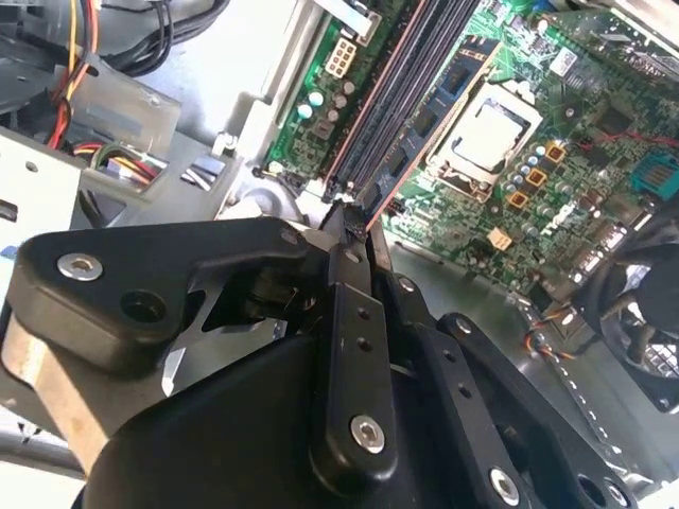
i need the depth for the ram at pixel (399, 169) Around 14.9cm
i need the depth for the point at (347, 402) Around 6.7cm
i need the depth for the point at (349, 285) Around 10.3cm
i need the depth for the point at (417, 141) Around 14.6cm
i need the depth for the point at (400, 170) Around 14.8cm
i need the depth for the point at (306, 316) Around 10.6cm
